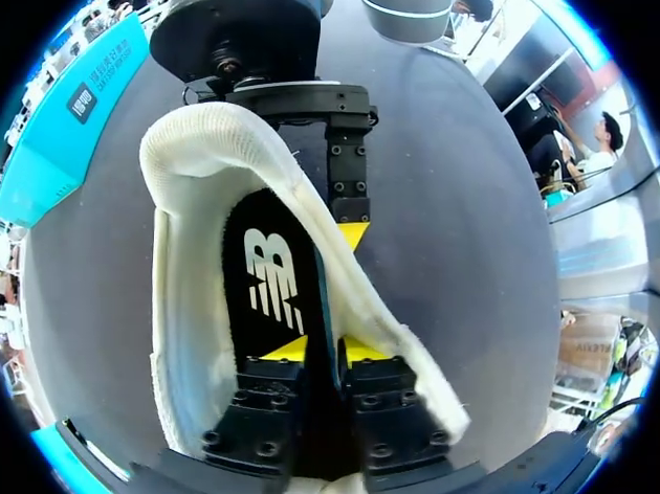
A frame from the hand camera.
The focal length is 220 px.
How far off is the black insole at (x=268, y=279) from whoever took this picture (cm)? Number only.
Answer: 11.6
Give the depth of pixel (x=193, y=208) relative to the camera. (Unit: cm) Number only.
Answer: 7.7
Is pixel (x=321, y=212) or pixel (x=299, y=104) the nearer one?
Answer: pixel (x=321, y=212)
